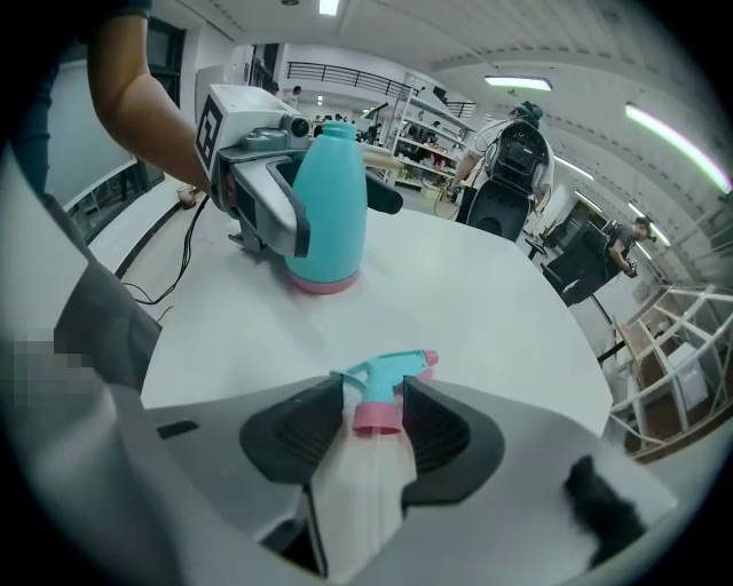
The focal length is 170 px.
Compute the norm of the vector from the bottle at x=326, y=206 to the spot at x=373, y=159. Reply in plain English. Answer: The direct distance between the bottle at x=326, y=206 and the spot at x=373, y=159 works out to 1342 millimetres.
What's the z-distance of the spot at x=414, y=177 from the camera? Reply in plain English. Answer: In camera coordinates, the spot at x=414, y=177 has a depth of 3621 millimetres.
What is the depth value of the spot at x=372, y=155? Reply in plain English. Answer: From where the picture was taken, the spot at x=372, y=155 is about 1106 millimetres away.
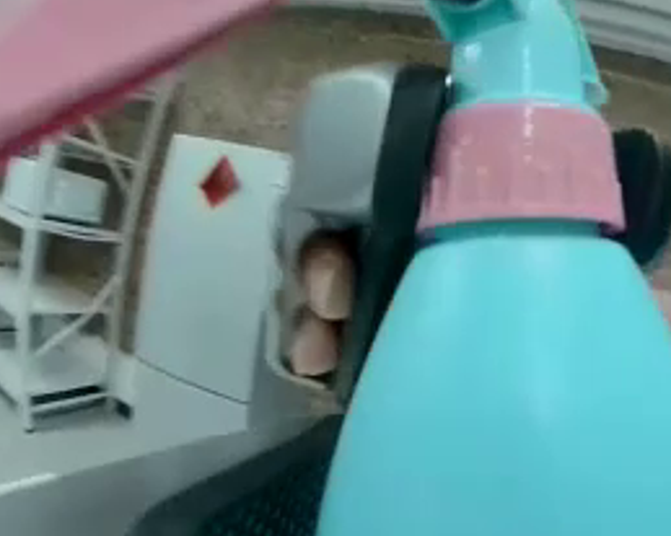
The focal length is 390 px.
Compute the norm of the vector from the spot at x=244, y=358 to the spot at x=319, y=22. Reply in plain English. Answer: The direct distance between the spot at x=244, y=358 and the spot at x=319, y=22 works out to 1755 millimetres.
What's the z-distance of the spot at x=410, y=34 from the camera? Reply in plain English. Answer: In camera coordinates, the spot at x=410, y=34 has a depth of 1813 millimetres.
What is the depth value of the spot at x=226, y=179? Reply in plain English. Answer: From where the picture was taken, the spot at x=226, y=179 is about 1432 millimetres away.
